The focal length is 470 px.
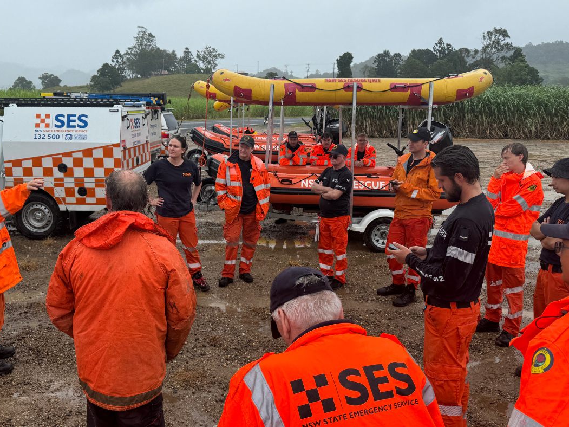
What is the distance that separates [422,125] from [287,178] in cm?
219

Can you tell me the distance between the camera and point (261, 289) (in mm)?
5750

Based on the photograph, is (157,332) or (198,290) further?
(198,290)

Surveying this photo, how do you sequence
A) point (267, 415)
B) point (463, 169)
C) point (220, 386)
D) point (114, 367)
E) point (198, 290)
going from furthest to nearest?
1. point (198, 290)
2. point (220, 386)
3. point (463, 169)
4. point (114, 367)
5. point (267, 415)

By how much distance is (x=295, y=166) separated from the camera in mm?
9045

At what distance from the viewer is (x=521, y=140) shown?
25.2 m

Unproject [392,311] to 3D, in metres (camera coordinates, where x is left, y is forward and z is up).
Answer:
(-1.20, 5.27, -1.09)

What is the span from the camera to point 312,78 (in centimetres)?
718

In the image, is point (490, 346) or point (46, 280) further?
point (46, 280)

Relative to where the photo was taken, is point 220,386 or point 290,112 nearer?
point 220,386

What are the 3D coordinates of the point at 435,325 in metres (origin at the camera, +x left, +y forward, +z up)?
(-0.95, 3.00, -0.71)

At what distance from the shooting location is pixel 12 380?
3.62m

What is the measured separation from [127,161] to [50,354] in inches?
148

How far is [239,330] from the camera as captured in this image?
4674 mm

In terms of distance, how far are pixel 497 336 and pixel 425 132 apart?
221cm

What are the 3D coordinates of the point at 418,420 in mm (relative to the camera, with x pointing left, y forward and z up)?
(-373, 1325, -579)

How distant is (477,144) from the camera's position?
2303 centimetres

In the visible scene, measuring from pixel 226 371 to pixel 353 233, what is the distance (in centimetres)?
470

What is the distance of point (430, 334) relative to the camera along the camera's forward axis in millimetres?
3025

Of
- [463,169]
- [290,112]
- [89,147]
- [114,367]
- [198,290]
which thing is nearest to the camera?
[114,367]

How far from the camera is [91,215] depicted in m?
8.72

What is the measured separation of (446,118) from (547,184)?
1415 cm

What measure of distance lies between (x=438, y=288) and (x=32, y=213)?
21.1ft
